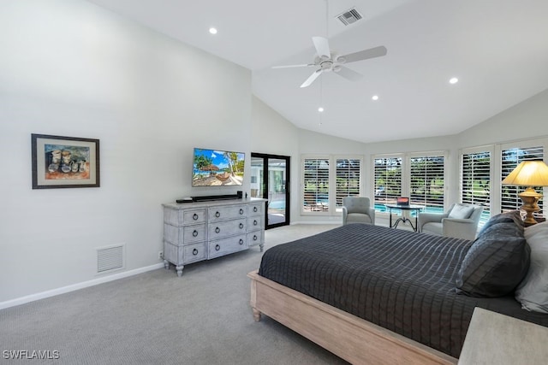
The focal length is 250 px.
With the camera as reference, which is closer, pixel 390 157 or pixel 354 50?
pixel 354 50

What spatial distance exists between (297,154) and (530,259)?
608 centimetres

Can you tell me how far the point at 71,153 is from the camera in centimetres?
306

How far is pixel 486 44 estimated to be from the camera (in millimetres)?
3336

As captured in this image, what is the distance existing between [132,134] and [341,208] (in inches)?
225

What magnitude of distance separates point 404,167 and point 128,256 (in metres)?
6.47

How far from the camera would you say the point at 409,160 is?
21.8 feet

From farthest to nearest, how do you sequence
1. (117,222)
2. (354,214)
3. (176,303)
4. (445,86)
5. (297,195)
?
(297,195) > (354,214) > (445,86) > (117,222) > (176,303)

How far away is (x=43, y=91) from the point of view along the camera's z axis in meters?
2.88

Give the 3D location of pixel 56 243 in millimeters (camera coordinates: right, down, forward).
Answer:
(-2563, 718, 2998)

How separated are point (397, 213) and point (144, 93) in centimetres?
643

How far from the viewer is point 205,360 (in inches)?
77.3

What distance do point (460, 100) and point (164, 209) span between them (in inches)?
214

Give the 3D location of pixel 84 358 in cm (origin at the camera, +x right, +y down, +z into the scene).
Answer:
(-147, 136, 196)

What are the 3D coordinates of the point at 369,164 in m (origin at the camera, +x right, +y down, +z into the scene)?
(2.75, -0.52, 7.32)

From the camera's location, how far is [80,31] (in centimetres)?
311

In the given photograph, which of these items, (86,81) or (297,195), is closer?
(86,81)

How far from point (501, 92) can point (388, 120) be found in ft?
6.33

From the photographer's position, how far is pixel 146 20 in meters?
3.56

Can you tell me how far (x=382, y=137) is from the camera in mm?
6758

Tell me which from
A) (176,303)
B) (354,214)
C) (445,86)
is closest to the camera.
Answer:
(176,303)

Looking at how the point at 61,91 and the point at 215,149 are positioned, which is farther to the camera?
the point at 215,149

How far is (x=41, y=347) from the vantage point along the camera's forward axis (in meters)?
2.08
